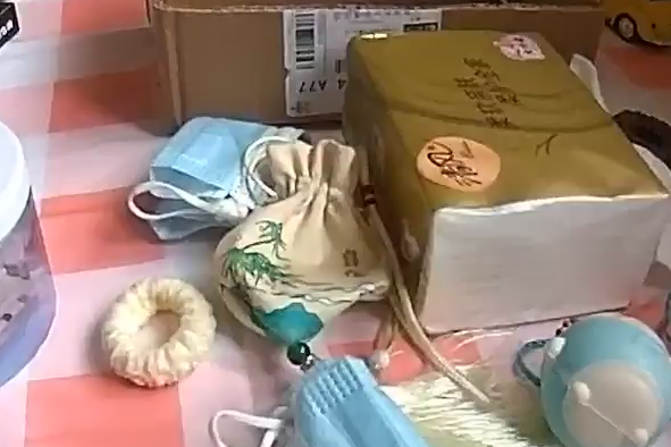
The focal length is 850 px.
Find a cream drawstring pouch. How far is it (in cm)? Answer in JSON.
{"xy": [301, 238], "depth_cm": 31.7}
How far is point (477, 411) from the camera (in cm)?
28.0
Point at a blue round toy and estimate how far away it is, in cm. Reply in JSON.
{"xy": [607, 388], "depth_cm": 24.2}
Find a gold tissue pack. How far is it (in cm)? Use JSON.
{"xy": [500, 182], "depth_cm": 28.1}
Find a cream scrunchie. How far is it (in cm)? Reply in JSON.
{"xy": [159, 331], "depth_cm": 31.1}
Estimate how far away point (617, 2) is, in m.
0.50
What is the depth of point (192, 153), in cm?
33.8
